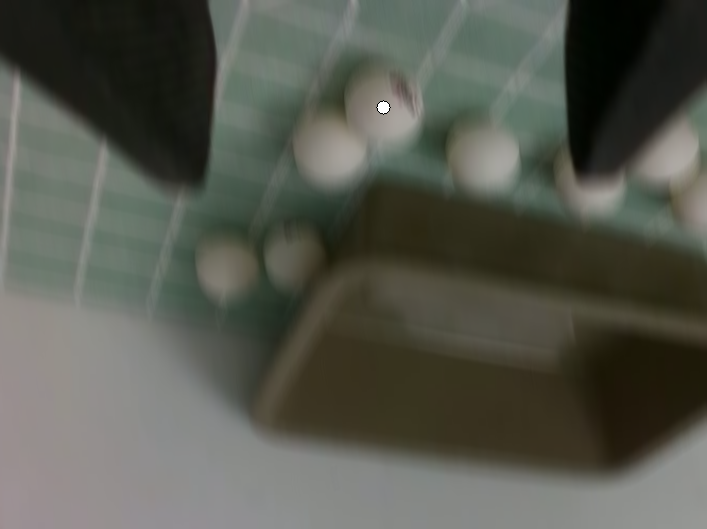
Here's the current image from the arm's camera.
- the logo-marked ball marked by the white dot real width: 3.8 centimeters
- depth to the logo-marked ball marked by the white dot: 48.2 centimeters
